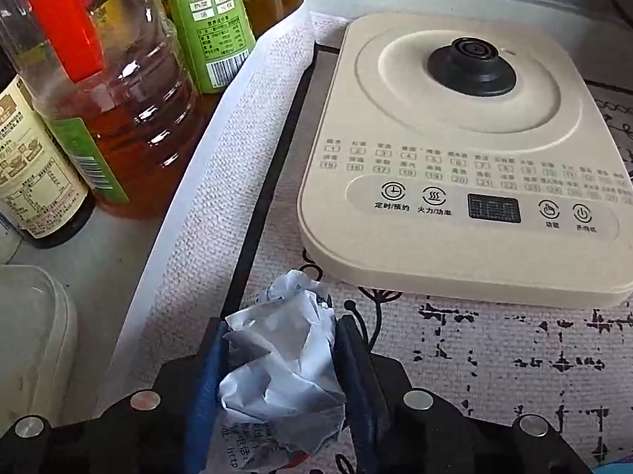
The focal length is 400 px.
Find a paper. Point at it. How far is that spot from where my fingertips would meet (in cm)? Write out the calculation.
Where the fingertips would meet: pixel (277, 331), depth ≈ 13.1 cm
Paper: pixel (280, 400), depth ≈ 9.6 cm
Ahead = object depth - fingertip depth = 9.6 - 13.1 = -3.5 cm
Right of the fingertips ≈ 0.1 cm
Down from the fingertips ≈ 1.0 cm
Straight-line distance = sqrt(ahead^2 + right^2 + down^2) = sqrt((-3.5)^2 + 0.1^2 + 1.0^2) = 3.6 cm
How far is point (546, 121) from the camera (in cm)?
17.2
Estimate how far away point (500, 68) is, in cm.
19.7
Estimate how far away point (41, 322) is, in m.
0.167
